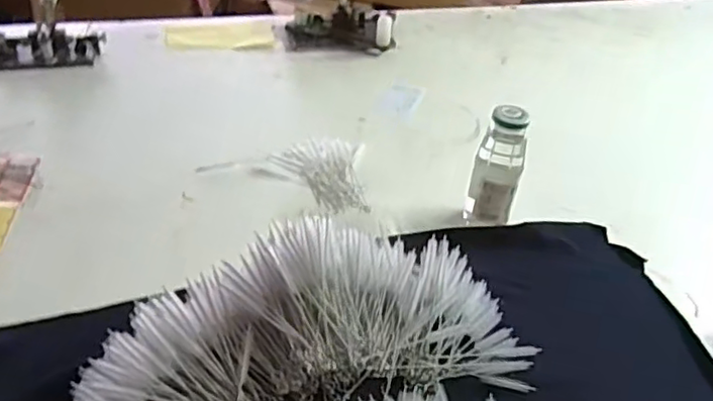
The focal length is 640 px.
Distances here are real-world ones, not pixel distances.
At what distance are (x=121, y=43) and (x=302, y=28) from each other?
310 mm

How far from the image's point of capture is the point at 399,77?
1.102m

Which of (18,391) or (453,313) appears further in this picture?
(453,313)

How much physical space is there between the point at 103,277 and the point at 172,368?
7.72 inches

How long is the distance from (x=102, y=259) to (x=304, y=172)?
27.7 cm

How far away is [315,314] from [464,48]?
761 millimetres

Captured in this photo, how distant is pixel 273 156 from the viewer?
87.6 cm

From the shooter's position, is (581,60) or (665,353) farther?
(581,60)

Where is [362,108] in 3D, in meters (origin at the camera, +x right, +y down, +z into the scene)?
(0.009, -0.145, 1.009)

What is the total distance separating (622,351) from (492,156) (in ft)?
0.829

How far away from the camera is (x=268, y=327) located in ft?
1.949

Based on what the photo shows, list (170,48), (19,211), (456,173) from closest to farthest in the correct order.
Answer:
(19,211), (456,173), (170,48)

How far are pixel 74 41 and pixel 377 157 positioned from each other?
533mm

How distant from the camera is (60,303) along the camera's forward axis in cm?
66.6

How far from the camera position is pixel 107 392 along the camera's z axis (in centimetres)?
54.4

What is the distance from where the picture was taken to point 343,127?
3.160ft

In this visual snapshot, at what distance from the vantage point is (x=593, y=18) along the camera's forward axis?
52.34 inches

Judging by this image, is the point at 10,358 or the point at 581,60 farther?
the point at 581,60

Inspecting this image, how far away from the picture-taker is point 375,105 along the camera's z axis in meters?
1.022

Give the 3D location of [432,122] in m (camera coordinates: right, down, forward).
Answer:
(0.118, -0.120, 0.990)

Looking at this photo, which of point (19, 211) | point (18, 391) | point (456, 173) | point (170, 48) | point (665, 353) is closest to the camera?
point (18, 391)

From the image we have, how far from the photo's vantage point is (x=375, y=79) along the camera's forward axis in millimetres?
1091

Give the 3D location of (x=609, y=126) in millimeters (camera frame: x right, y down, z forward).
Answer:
(401, -117, 1010)
